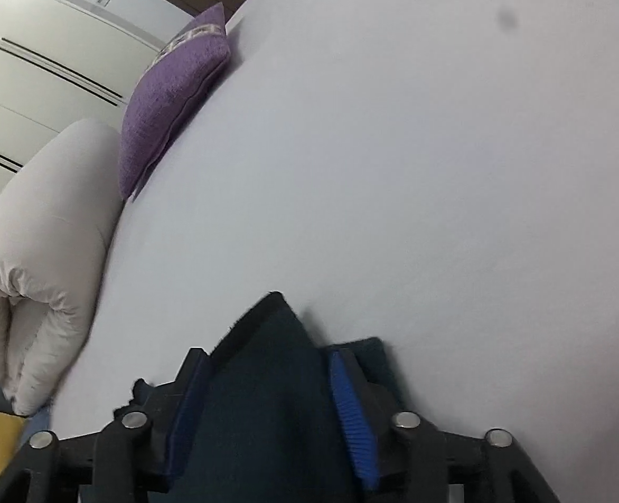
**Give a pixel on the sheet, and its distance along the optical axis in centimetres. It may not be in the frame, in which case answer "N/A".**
x=436, y=173, 15.1 cm

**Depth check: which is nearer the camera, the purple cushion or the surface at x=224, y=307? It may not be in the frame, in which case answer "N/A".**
Going with the surface at x=224, y=307.

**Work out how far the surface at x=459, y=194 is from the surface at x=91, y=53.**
Around 199.1 cm.

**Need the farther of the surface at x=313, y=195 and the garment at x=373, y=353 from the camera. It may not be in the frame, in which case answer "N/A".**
The farther one is the surface at x=313, y=195.

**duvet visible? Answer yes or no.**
yes

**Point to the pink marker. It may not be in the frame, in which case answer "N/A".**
N/A

